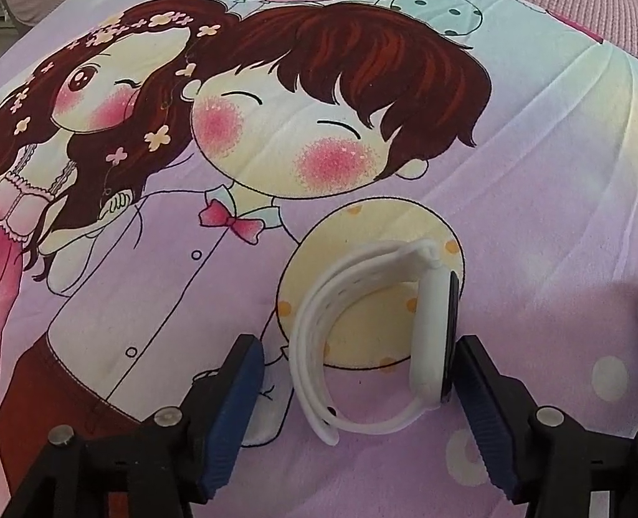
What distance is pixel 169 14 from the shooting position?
7.71 inches

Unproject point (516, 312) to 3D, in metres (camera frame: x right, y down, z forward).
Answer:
(0.068, 0.019, 0.120)

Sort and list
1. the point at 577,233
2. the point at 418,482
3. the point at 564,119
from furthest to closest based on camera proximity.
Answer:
the point at 564,119
the point at 577,233
the point at 418,482

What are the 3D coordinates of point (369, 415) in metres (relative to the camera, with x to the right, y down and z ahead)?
(0.015, 0.049, 0.111)

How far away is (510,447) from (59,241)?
0.177 meters

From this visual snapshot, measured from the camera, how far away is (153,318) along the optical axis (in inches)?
4.98

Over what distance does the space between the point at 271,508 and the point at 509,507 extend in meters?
0.075

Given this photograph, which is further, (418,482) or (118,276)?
(118,276)

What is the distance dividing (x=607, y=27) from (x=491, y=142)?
0.249m

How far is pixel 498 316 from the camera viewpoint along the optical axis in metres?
0.120

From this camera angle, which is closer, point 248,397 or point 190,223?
point 248,397

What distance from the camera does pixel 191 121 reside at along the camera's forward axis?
0.523 feet

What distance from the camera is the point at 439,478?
0.328ft

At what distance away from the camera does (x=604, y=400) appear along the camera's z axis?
0.104 m

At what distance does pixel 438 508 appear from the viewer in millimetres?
96

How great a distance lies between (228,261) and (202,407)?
6.2 centimetres

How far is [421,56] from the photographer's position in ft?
0.558

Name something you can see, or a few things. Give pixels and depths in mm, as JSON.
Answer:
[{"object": "cartoon-print blanket", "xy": [576, 141], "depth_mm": 147}, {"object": "white smartwatch", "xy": [382, 347], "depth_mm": 120}]
